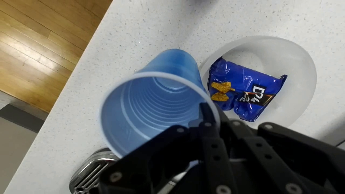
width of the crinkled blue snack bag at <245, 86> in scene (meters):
0.12
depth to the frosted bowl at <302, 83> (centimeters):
40
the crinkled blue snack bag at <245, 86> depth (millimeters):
357
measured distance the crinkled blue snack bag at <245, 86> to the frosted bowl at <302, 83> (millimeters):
133
